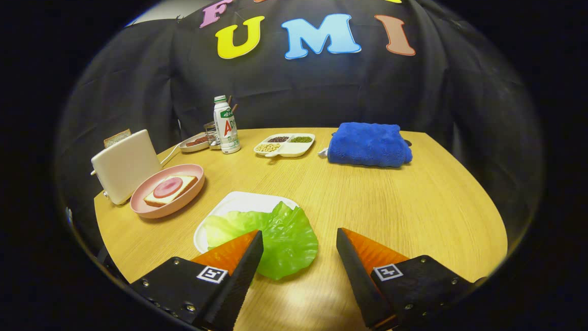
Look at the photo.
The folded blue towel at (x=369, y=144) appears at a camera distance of 33 centimeters.
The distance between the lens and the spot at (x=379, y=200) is 23 centimeters.
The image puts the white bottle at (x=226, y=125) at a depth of 46 centimeters.
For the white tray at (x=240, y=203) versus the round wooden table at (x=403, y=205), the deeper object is the white tray.
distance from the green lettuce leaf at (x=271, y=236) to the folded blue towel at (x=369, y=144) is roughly 28 centimeters
